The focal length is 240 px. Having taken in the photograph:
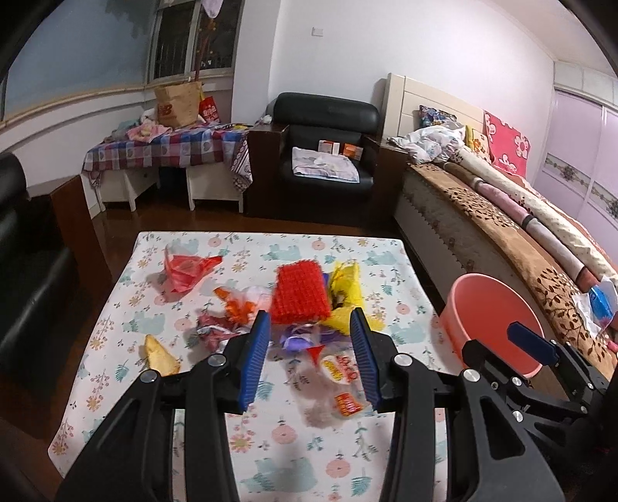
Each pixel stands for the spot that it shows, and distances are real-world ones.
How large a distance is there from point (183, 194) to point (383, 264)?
1718 mm

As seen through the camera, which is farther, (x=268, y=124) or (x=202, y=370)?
(x=268, y=124)

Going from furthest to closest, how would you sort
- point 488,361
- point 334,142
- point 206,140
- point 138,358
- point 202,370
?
1. point 334,142
2. point 206,140
3. point 138,358
4. point 488,361
5. point 202,370

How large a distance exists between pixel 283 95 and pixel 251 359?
187.3 centimetres

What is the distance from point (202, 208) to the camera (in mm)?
1477

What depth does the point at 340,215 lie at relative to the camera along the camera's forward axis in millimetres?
1399

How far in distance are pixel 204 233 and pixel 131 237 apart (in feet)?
3.791

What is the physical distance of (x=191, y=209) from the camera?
56.21 inches

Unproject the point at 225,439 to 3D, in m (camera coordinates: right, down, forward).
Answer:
(-0.024, 0.052, 0.049)

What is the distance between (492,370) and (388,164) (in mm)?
1308

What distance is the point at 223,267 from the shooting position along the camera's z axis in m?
0.358

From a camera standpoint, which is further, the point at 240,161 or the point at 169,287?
the point at 240,161

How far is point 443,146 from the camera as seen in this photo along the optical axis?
118.3 centimetres

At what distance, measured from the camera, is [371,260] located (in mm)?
416

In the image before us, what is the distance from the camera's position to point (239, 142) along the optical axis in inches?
45.49

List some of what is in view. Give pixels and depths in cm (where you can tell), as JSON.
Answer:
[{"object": "red plastic bag", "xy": [185, 270], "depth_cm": 30.7}, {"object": "red foam net", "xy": [299, 295]}, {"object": "clear snack wrapper", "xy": [344, 382]}, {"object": "table", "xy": [270, 456], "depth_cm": 15.6}, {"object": "bed", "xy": [502, 216], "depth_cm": 73.2}, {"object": "crumpled foil wrapper", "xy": [216, 328], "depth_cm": 23.0}]

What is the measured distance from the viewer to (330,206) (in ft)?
4.464

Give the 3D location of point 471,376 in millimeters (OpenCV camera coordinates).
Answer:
(58, 44, 62)
